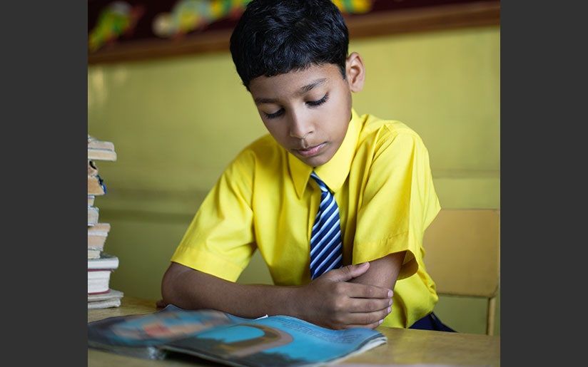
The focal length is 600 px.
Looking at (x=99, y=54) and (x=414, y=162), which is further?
(x=99, y=54)

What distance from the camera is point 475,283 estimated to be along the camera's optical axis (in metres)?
1.55

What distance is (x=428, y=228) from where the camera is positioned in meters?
1.60

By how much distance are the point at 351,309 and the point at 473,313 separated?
3.82 feet

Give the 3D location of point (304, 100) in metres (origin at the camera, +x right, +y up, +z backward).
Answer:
(0.02, 0.15, -1.12)

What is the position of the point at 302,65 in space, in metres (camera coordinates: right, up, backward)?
(0.02, 0.22, -1.13)

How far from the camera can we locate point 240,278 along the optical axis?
2385 millimetres

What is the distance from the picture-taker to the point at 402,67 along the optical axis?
2.04 m

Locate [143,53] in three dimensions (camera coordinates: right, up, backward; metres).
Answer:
(-0.64, 0.55, -2.55)

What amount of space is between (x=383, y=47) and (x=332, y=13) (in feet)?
2.81

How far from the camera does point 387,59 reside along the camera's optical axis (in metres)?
2.06

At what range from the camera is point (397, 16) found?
2002 millimetres

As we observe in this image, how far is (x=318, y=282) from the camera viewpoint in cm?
101

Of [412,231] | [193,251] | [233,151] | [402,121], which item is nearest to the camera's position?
[412,231]

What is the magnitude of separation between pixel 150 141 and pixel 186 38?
0.48 m

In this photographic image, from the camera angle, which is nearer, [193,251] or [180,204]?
[193,251]

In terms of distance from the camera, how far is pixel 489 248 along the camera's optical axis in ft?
5.03

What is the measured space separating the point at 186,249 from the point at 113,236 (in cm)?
151

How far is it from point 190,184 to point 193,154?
126 mm

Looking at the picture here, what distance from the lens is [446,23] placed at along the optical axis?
6.36 feet

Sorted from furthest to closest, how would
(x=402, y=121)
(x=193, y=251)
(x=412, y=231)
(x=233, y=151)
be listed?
(x=233, y=151) → (x=402, y=121) → (x=193, y=251) → (x=412, y=231)

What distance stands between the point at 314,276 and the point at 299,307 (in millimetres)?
222

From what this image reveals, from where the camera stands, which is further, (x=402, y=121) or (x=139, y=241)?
(x=139, y=241)
